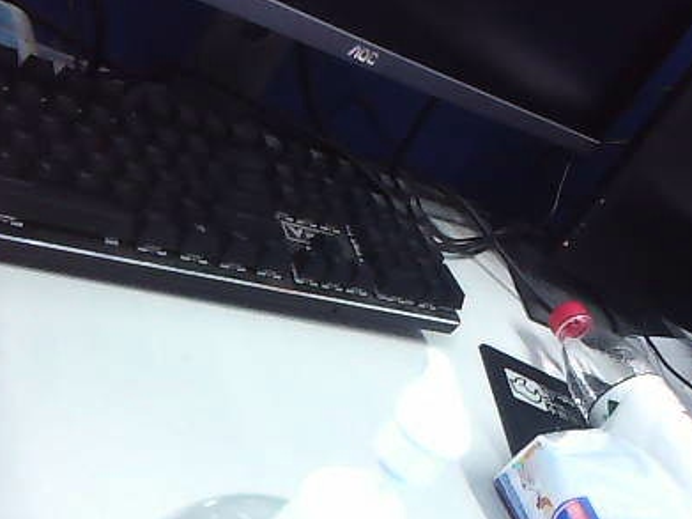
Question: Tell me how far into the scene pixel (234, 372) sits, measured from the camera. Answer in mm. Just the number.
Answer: 423

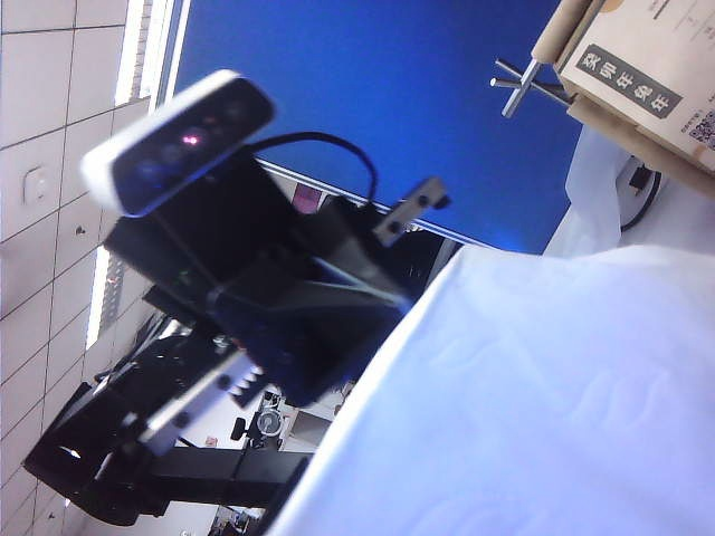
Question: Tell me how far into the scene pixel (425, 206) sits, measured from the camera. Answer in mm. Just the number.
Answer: 247

